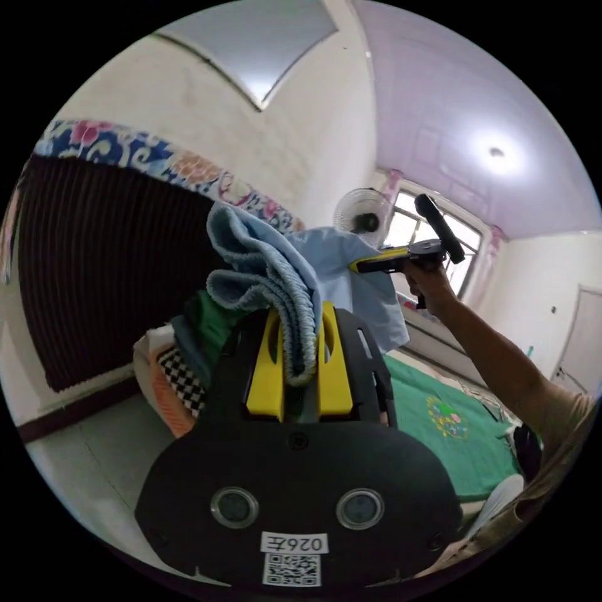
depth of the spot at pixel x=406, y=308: 1.8 m
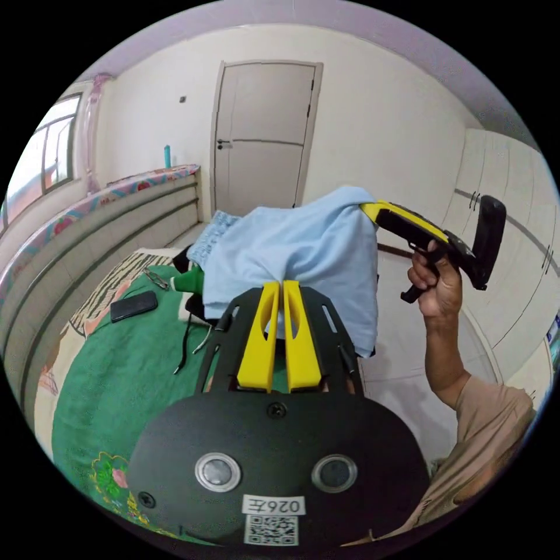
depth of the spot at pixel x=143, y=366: 0.4 m
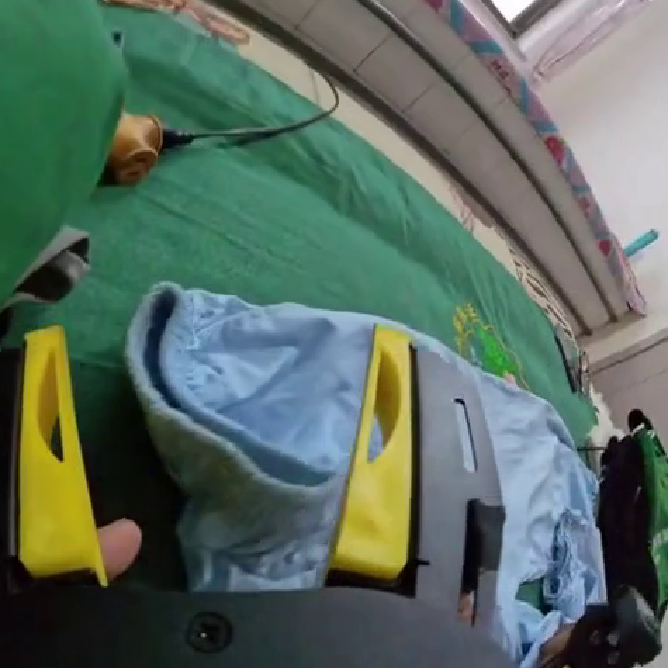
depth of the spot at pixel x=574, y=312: 2.8 m
